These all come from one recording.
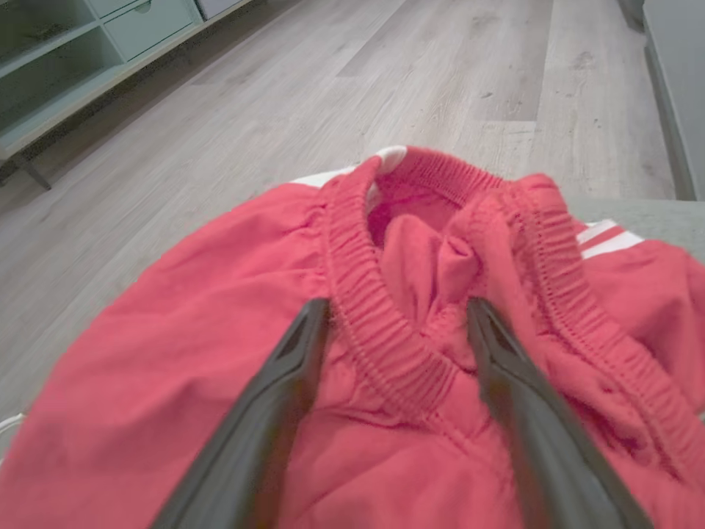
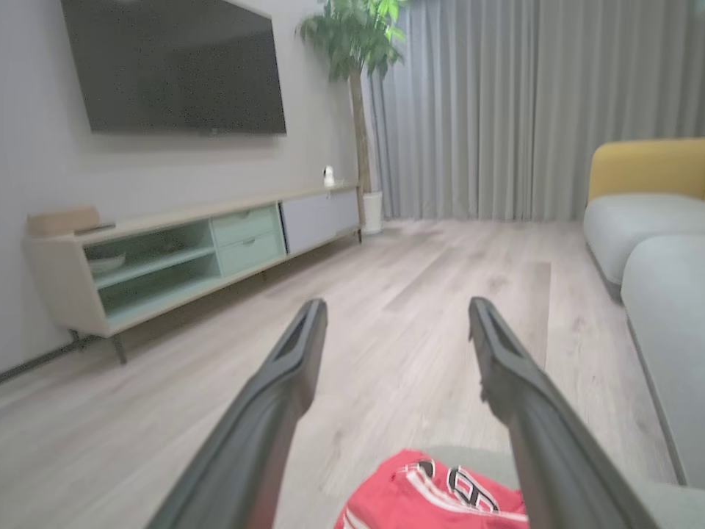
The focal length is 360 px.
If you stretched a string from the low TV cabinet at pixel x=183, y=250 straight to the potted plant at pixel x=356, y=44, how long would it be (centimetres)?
About 207.4 cm
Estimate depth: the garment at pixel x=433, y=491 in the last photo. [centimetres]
About 29.6 cm
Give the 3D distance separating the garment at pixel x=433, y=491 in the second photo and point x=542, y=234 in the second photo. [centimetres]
About 285.6 cm
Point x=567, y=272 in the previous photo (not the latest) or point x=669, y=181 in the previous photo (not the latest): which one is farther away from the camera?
Point x=669, y=181 in the previous photo (not the latest)
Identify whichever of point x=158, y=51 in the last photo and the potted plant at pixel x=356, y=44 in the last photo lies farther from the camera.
The potted plant at pixel x=356, y=44 in the last photo
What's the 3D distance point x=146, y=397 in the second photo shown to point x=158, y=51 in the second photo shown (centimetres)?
About 154.5 cm
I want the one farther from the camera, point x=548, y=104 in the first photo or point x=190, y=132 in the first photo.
Point x=190, y=132 in the first photo
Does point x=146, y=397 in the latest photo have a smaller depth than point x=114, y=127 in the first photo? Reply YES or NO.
YES
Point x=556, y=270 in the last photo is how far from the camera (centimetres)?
About 190.7 cm
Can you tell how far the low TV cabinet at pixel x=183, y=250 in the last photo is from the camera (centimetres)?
About 178.8 cm
